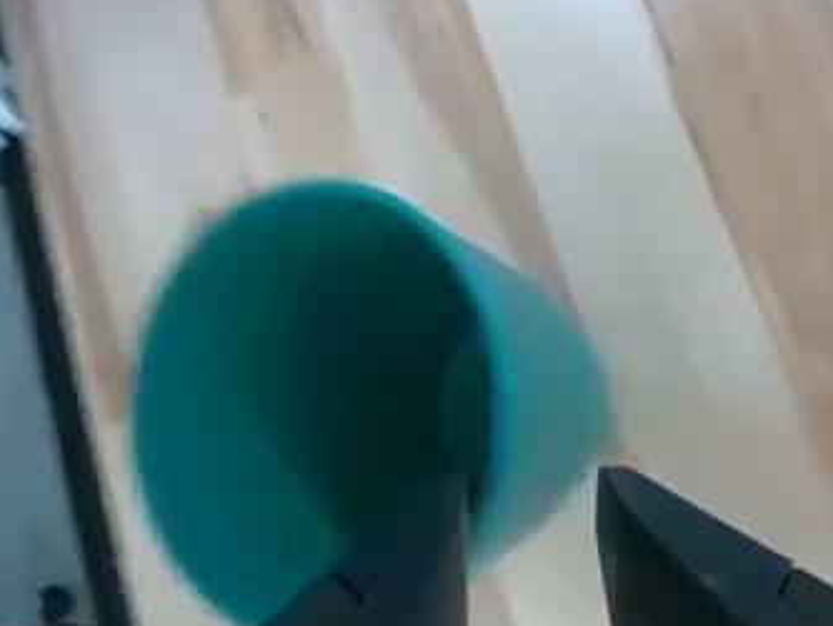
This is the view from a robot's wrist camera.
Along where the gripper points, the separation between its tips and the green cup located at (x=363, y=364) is 0.097m.
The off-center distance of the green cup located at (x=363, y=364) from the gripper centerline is 0.038m to the left.
